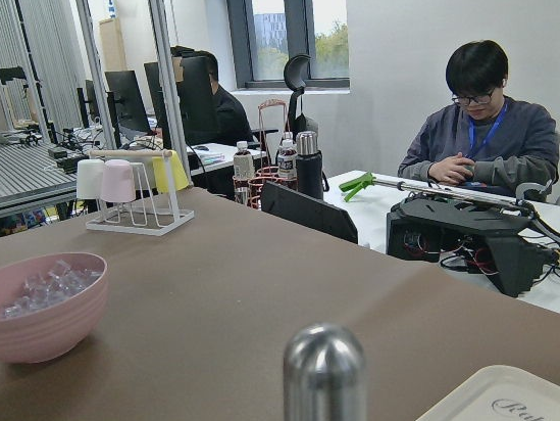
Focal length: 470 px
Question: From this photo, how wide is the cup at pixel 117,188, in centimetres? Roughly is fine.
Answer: About 7 cm.

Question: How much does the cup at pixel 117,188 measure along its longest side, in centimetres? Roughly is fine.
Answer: About 10 cm.

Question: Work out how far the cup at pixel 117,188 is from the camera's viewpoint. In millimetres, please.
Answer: About 1049 mm.

